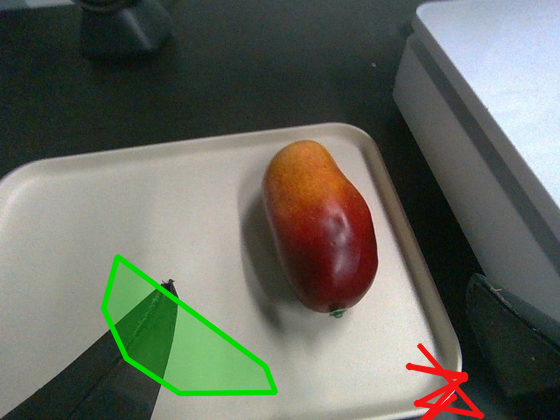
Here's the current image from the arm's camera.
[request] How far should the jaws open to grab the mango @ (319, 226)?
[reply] 5.7 cm.
